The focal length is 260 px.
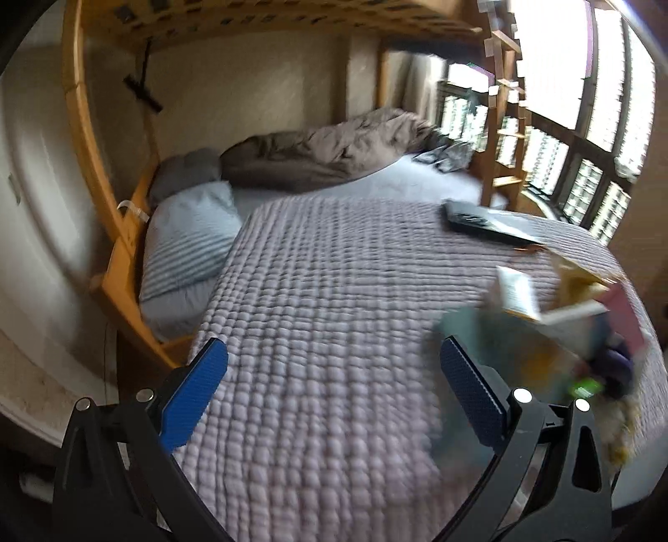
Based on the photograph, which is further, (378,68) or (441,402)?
(378,68)

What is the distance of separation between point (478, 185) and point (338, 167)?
0.922 meters

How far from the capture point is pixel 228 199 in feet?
3.684

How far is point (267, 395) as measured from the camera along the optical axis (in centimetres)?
16.6

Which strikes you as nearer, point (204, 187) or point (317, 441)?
point (317, 441)

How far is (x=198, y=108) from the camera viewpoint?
1.637 m

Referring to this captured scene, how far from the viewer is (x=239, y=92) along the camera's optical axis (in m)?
1.716

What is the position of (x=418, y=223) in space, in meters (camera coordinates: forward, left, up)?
(0.316, -0.115, 0.064)

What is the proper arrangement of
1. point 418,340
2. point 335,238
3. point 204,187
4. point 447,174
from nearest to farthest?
1. point 418,340
2. point 335,238
3. point 204,187
4. point 447,174

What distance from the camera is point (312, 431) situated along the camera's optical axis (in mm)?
148

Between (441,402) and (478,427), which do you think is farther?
(441,402)

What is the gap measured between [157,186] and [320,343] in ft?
4.876

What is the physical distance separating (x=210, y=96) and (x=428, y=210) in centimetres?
220.5

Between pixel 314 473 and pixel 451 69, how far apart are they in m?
3.181

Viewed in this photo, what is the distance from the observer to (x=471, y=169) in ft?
4.999

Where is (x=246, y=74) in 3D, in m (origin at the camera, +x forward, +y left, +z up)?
(1.614, 0.707, 1.686)

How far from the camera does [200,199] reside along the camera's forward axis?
98.6cm

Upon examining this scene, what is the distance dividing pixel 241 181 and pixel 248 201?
7.82 inches

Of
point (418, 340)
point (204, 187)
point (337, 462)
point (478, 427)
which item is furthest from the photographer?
point (204, 187)

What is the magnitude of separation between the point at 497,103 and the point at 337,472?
53.81 inches

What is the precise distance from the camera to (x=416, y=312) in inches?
8.59

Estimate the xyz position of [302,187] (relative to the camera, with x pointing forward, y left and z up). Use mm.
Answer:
(1247, 135, 431)

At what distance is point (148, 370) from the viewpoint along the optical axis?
3.187ft
